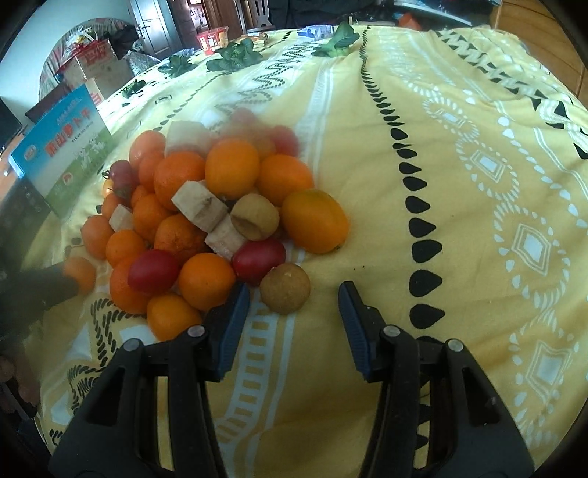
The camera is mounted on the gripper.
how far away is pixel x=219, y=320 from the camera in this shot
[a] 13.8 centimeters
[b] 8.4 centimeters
[b] 8.4 centimeters
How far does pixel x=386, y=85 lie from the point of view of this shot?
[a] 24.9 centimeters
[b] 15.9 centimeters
[a] 24.9 centimeters
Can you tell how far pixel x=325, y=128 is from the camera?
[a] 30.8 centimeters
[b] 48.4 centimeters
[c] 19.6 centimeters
[c] 19.6 centimeters
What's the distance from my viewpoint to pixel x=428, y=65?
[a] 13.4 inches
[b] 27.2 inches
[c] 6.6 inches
[a] 13.4 inches
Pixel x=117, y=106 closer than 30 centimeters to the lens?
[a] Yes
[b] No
[b] No
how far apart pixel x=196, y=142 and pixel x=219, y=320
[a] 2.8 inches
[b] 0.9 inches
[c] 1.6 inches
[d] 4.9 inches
[d] 4.9 inches
